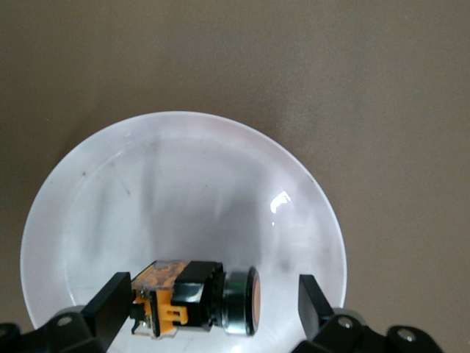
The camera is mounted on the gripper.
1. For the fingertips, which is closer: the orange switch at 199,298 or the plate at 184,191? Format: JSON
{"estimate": "orange switch"}
